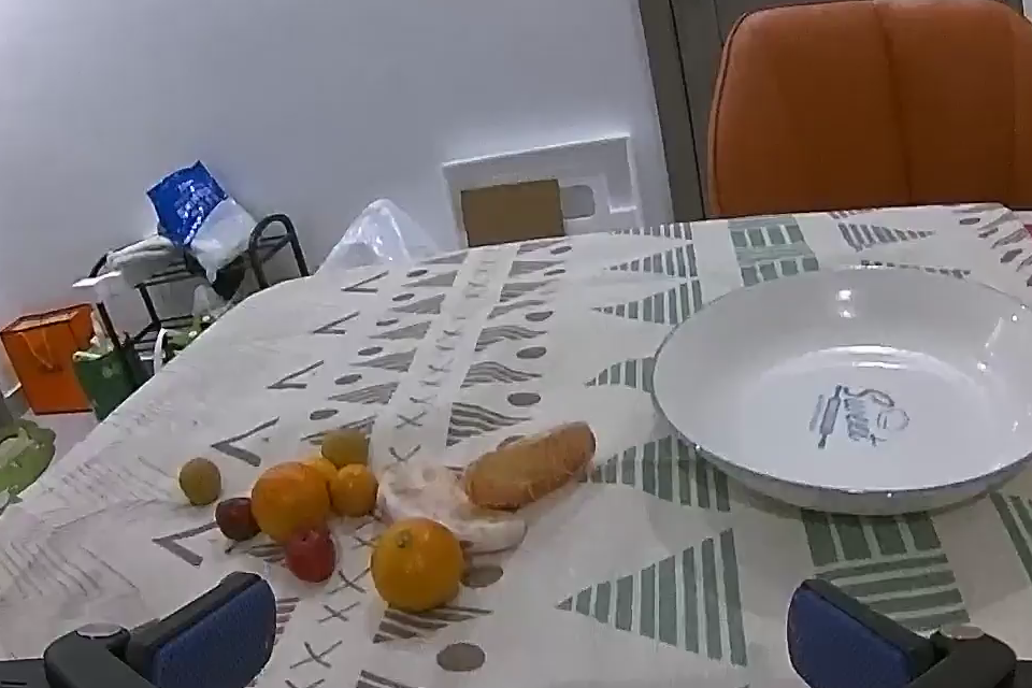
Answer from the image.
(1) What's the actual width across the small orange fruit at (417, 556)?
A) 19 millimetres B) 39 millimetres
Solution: B)
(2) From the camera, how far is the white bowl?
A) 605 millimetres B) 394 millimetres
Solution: B)
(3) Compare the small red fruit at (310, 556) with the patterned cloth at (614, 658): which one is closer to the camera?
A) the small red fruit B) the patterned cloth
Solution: B)
